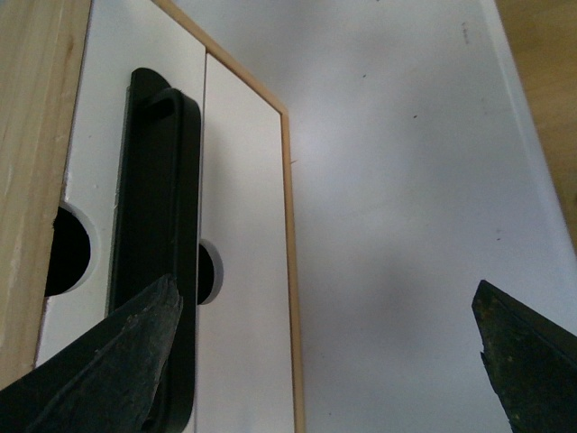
Find the distance between the handle located at [157, 225] and pixel [90, 359]. About 4.6 inches
Find the distance between pixel [342, 202] and pixel [215, 328]. About 6.2 inches
Find the distance between pixel [207, 258] and pixel [402, 295]. About 5.9 inches
